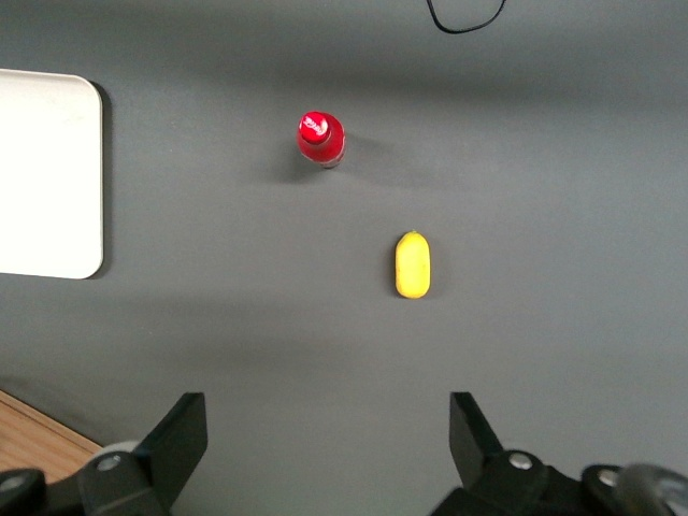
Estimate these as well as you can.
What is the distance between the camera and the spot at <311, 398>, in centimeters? 60.0 cm
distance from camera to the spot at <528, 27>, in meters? 0.528 m
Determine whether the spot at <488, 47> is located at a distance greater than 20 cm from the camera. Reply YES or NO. YES
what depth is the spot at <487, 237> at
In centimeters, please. 56.6 cm
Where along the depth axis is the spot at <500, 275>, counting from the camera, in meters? 0.574 m
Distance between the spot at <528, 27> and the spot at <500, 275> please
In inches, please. 12.8 in
